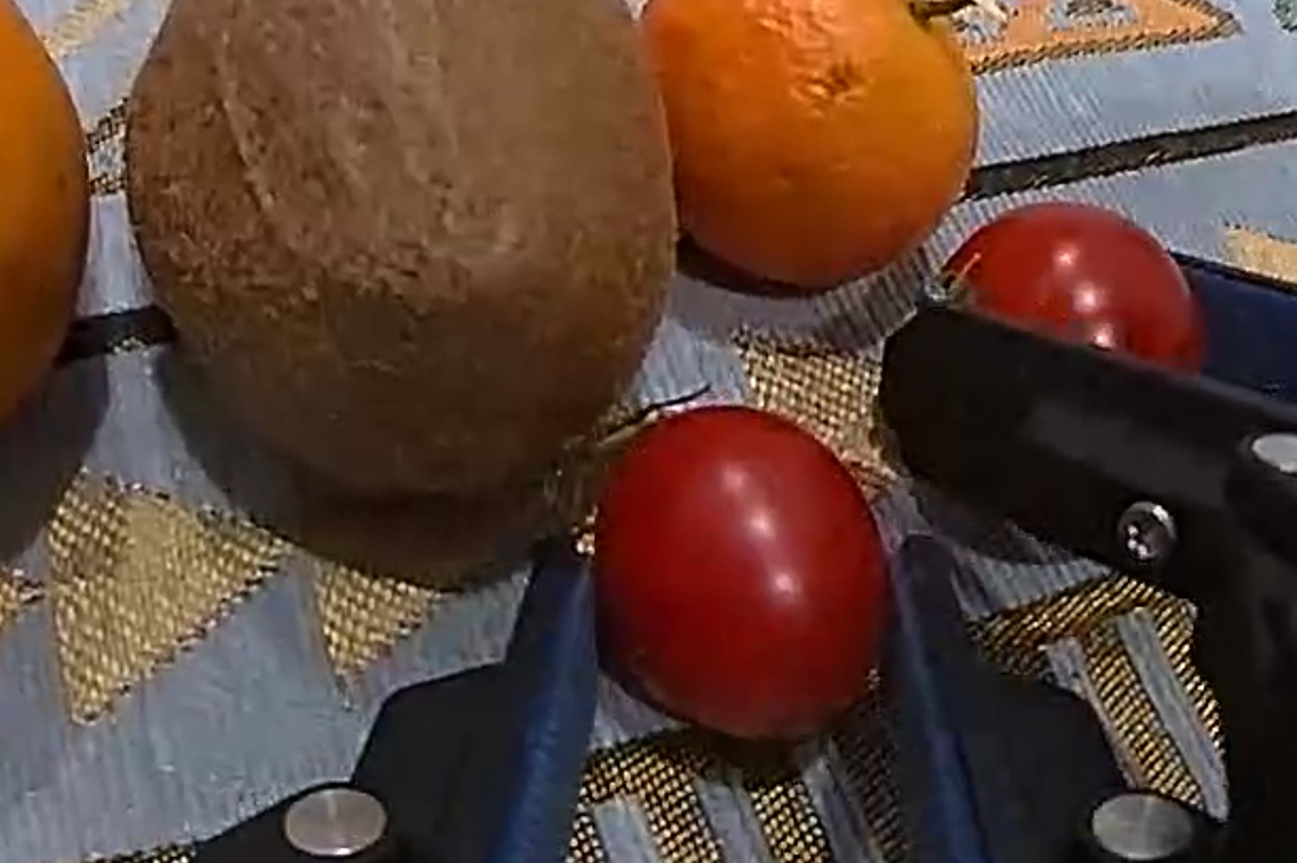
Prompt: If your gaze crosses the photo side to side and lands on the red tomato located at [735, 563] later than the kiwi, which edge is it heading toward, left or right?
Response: right

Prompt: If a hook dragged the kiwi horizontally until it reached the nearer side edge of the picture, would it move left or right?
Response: left

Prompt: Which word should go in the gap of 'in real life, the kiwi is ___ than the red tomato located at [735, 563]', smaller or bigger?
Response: bigger

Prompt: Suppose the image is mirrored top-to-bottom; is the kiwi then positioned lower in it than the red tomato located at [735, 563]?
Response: yes

